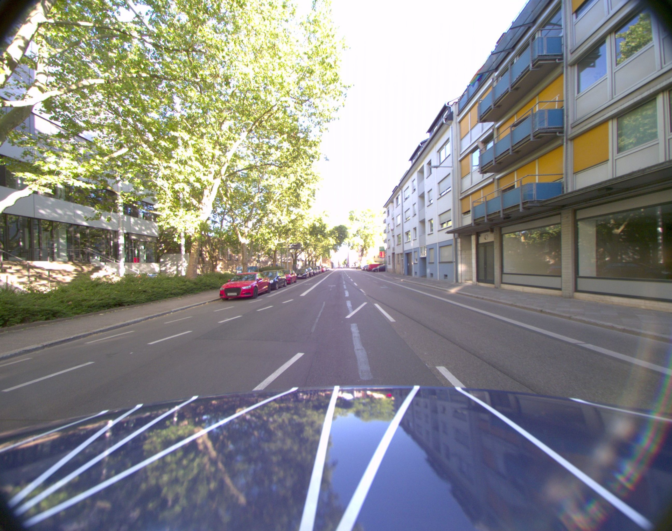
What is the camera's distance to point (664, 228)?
41.5 ft

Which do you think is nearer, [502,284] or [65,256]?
[502,284]

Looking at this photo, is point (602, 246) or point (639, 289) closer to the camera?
point (639, 289)

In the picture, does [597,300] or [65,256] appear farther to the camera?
[65,256]

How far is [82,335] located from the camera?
6.46m

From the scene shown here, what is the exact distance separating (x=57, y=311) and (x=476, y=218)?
1763cm

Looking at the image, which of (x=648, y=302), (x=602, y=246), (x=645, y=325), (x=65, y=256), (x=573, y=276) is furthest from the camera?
(x=65, y=256)

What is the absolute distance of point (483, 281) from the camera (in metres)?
14.5

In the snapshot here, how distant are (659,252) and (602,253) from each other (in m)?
3.02

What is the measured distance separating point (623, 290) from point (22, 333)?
17.5 m

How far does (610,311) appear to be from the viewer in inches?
290

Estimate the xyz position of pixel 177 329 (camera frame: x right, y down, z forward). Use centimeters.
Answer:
(-474, 182, 701)

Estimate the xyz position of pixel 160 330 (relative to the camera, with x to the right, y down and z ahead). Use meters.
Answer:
(-5.23, 1.85, 6.96)

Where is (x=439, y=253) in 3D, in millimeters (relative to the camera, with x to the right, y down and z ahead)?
(8970, -1281, 20786)

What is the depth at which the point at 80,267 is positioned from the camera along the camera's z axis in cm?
1553

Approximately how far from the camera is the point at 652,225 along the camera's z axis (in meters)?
12.5

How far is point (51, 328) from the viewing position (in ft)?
23.0

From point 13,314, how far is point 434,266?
23.6 metres

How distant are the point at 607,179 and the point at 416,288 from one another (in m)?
10.5

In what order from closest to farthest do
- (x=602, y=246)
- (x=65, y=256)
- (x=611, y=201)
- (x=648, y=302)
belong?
(x=648, y=302), (x=611, y=201), (x=602, y=246), (x=65, y=256)

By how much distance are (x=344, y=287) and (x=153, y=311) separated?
11.6m

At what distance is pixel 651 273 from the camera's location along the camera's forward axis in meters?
12.7

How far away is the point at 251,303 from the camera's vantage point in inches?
459
